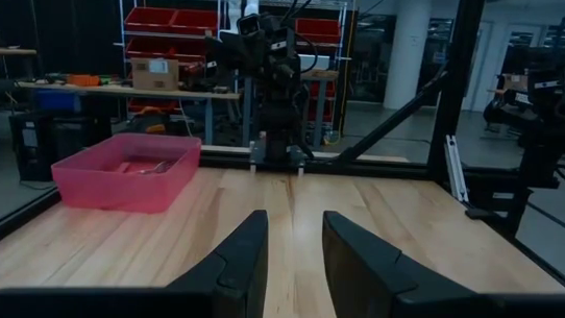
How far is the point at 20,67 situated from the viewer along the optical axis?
3.451 metres

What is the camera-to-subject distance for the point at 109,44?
148.46 inches

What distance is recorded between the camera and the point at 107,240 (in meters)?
0.444

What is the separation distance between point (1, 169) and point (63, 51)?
154.8 centimetres

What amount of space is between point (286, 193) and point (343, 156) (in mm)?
192

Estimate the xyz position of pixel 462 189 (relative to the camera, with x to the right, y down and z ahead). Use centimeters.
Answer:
(36.2, 6.1, 68.5)

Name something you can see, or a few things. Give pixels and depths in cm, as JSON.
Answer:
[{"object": "cardboard box", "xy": [153, 74], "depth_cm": 263.1}]

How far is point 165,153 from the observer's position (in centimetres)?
75.0

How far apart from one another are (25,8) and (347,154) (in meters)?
4.302

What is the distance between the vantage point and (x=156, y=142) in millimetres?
748

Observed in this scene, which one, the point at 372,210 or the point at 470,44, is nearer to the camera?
the point at 372,210

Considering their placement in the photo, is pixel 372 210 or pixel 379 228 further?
pixel 372 210

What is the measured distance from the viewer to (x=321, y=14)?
389.3 cm

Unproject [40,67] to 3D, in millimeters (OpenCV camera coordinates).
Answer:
(-2629, -995, 3580)

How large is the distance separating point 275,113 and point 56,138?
253.5 centimetres

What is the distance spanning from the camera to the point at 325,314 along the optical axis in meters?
0.344

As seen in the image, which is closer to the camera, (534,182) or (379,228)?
(379,228)

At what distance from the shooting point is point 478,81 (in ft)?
15.538
